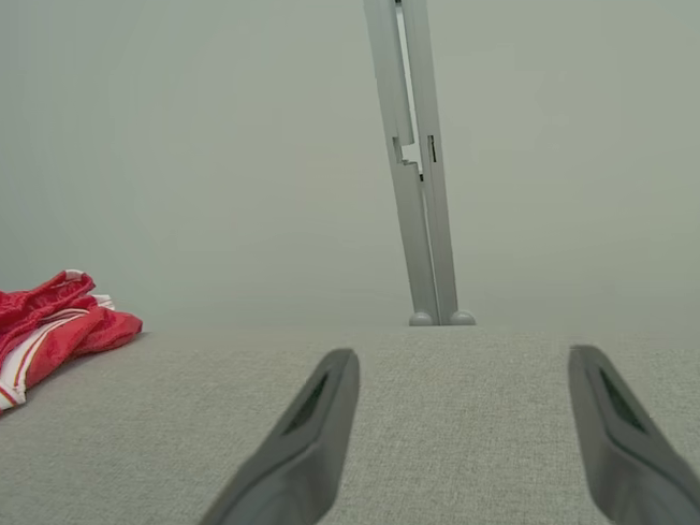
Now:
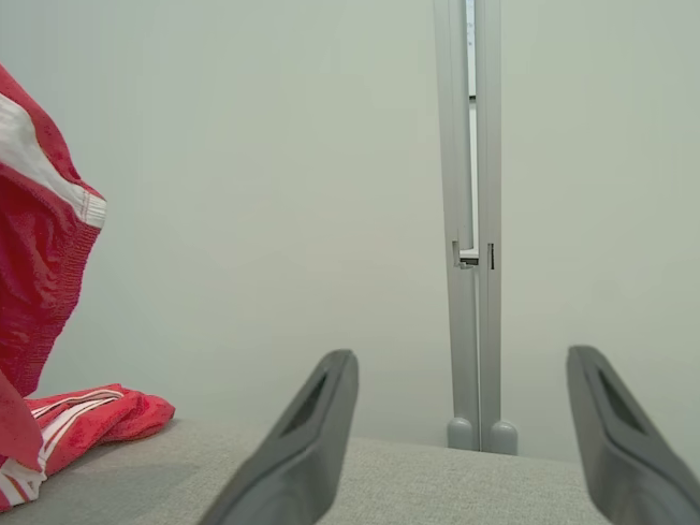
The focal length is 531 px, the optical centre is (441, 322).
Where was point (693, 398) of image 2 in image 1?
[629, 268]
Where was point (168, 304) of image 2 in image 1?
[118, 234]
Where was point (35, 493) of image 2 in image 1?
[22, 397]
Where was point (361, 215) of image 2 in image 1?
[300, 120]
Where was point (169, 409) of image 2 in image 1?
[135, 322]
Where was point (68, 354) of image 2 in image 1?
hidden
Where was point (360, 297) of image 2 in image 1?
[309, 205]
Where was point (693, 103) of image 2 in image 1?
out of view
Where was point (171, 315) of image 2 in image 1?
[123, 245]
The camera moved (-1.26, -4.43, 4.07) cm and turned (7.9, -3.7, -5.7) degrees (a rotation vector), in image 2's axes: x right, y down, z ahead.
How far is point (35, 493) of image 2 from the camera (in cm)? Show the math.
In image 1: (22, 397)
Lens distortion: too large to triangulate
Estimated depth ≈ 41.1 cm
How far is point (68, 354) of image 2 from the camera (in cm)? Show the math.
In image 1: hidden, so can't triangulate
Estimated depth ≈ 101.4 cm
